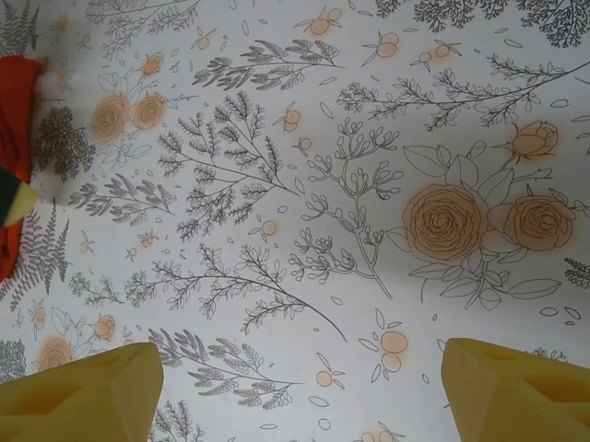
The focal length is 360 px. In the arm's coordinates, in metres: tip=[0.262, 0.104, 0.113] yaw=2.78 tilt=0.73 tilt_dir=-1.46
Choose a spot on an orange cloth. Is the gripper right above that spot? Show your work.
Orange cloth: at (19, 71)
Where the gripper would land: (375, 324)
Offset right in the picture ≈ -0.309 m
Offset up in the picture ≈ 0.222 m
Picture right, in the arm's axes = (cos(yaw), sin(yaw)) = (cos(2.78), sin(2.78)) = (-0.935, 0.354)
Picture up, in the arm's axes = (-sin(yaw), cos(yaw)) = (-0.354, -0.935)
Move = offset right × picture right + offset up × picture up = -0.309 × (-0.935, 0.354) + 0.222 × (-0.354, -0.935) = (0.210, -0.317) m
Goal = tip + move = (0.262, 0.104) + (0.210, -0.317) = (0.472, -0.213) m
Distance to move = √(0.210² + (-0.317)²) = 0.380 m
Lined up (within 0.02 m)? 0.380 ≥ 0.02, so no
